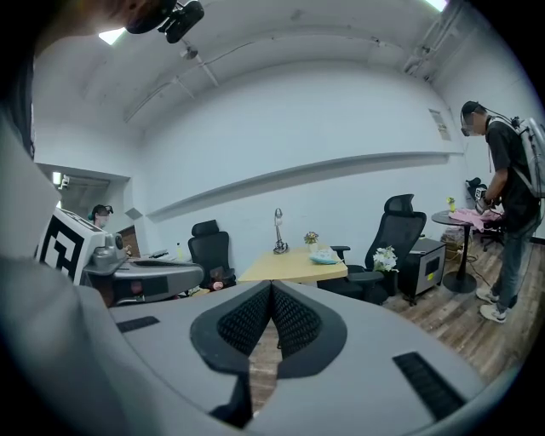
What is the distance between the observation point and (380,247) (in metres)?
0.91

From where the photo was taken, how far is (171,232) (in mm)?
1644

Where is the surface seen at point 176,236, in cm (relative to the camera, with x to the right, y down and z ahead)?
(-139.8, 28.4, 162.9)

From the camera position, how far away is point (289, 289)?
96mm

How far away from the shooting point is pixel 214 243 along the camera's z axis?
141.5 centimetres

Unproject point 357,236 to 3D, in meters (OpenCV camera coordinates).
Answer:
(0.960, 0.217, 1.280)

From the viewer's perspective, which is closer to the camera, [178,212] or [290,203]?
[290,203]

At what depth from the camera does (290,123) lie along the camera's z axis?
1.20 m

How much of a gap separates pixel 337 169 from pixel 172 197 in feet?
6.81

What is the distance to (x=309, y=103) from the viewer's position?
1164 millimetres

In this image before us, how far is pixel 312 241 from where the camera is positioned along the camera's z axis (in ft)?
3.11

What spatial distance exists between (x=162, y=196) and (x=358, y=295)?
239.7 cm

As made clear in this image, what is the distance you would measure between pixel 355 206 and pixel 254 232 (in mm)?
1182

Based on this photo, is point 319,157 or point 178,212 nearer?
point 319,157

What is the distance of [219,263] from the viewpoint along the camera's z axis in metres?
1.34

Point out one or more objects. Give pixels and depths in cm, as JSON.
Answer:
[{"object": "pouch", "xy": [323, 255], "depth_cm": 72.1}]

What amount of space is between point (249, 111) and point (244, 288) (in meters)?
1.76

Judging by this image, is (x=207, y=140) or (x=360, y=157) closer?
(x=360, y=157)
